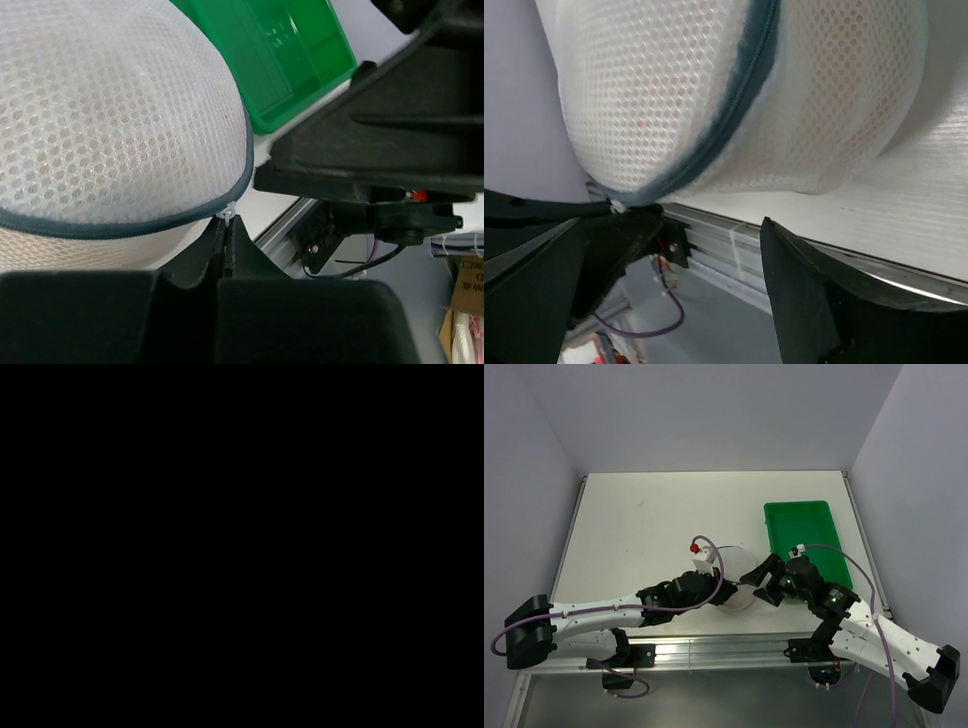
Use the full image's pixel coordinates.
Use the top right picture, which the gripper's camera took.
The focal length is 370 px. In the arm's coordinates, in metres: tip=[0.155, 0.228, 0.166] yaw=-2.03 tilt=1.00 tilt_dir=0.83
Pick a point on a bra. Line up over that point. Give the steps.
Bra: at (844, 85)
Spot straight below the gripper: (891, 128)
Gap right in the picture ≈ 0.016 m (as if seen from straight overhead; perspective puts the point's pixel left of the landing spot)
Gap up in the picture ≈ 0.051 m
Picture right, in the arm's axes = (cos(yaw), sin(yaw)) = (cos(-2.03), sin(-2.03)) = (-0.443, -0.896)
Picture up, in the arm's axes = (-sin(yaw), cos(yaw)) = (0.896, -0.443)
Move = gap right * picture right + gap up * picture up = 0.016 * (-0.443, -0.896) + 0.051 * (0.896, -0.443) = (0.039, -0.037) m
Goal = tip + move = (0.155, 0.228) + (0.039, -0.037) = (0.194, 0.191) m
Distance to move = sqrt(0.039^2 + (-0.037)^2) = 0.054 m
Lined up to begin with (within 0.02 m)? 0.054 >= 0.02, so no
